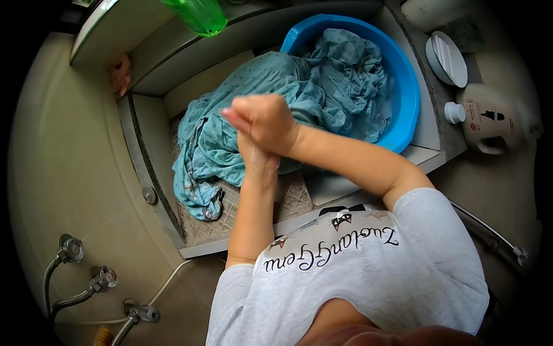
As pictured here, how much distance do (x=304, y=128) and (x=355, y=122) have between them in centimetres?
25.6

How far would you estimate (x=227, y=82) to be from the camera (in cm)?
36.7

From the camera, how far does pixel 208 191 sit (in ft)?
1.248

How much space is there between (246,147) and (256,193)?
0.077 meters

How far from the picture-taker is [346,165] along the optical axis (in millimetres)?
245

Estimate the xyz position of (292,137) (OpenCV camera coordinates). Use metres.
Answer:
(0.019, -0.058, 0.244)

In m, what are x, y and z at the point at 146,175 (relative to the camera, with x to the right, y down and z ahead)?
(-0.319, -0.009, 0.339)

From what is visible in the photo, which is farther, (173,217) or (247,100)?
(173,217)

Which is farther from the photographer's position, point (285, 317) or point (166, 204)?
point (166, 204)

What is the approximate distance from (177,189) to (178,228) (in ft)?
0.345

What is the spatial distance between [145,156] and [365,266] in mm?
478

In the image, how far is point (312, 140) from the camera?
247 millimetres

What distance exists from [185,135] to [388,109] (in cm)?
53.2

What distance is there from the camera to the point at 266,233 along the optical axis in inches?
12.36

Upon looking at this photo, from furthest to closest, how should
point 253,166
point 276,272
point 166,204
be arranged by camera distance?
point 166,204
point 253,166
point 276,272

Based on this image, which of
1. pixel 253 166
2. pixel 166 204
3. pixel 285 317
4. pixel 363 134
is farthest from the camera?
pixel 363 134

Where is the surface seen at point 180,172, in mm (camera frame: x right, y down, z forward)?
(-220, -13, 352)

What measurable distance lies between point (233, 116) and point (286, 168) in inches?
7.05

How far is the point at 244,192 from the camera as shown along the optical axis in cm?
29.2

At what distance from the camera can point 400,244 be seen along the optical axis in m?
0.166

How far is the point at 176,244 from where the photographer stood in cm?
38.4

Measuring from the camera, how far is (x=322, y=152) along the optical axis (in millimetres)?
245

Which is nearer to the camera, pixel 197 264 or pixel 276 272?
pixel 276 272
